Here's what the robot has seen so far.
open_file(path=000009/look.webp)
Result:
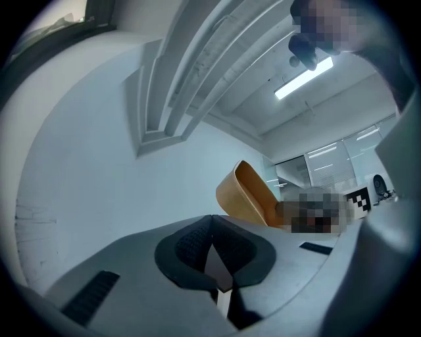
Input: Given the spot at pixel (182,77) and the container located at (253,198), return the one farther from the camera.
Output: The spot at pixel (182,77)
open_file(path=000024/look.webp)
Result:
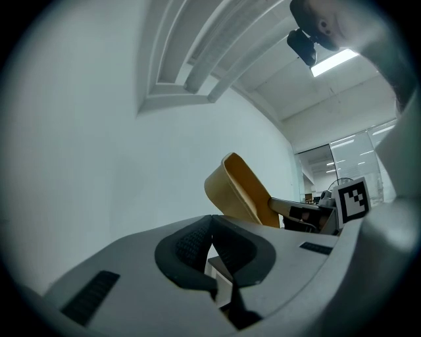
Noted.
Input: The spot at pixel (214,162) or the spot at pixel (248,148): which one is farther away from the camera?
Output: The spot at pixel (248,148)
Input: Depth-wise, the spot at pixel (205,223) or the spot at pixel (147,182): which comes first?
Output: The spot at pixel (205,223)
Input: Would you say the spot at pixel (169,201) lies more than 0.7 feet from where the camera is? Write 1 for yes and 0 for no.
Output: 1
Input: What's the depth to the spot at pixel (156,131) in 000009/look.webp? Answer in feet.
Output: About 4.1 feet
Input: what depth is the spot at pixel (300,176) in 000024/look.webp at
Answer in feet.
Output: About 6.7 feet
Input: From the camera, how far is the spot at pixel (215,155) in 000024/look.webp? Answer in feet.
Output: About 2.5 feet
